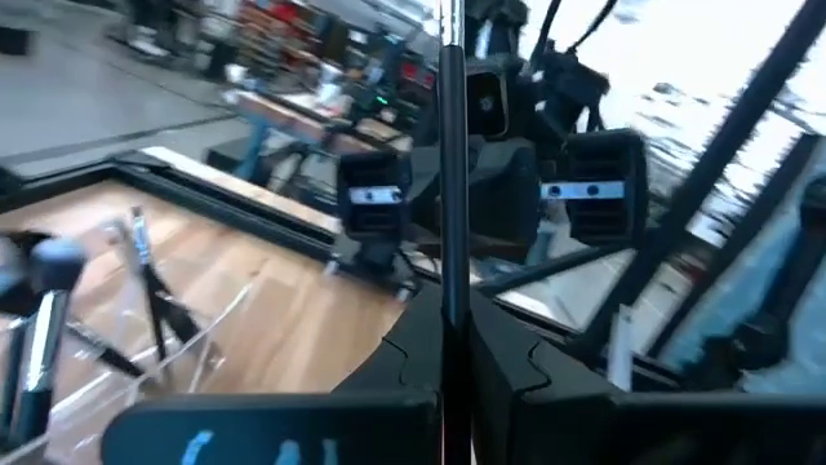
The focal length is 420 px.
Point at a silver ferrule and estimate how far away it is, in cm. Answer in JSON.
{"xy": [53, 310], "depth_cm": 20.0}
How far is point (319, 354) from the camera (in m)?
0.413
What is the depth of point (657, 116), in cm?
309.4
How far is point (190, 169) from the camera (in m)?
0.631
